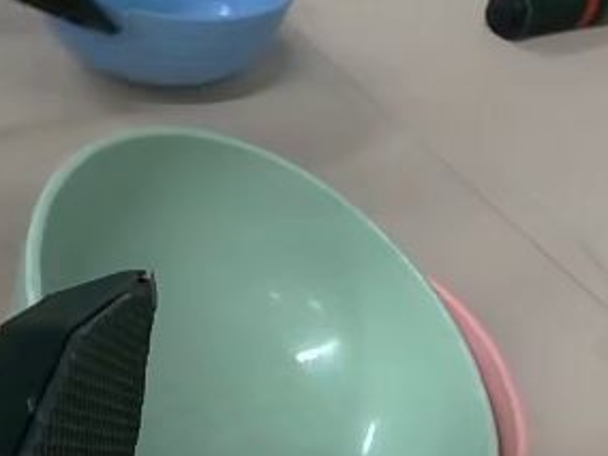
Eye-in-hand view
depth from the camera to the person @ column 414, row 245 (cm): Can't see any person.
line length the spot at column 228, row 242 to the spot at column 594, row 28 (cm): 45
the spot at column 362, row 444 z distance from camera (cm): 25
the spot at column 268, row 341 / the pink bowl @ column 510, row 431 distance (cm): 8
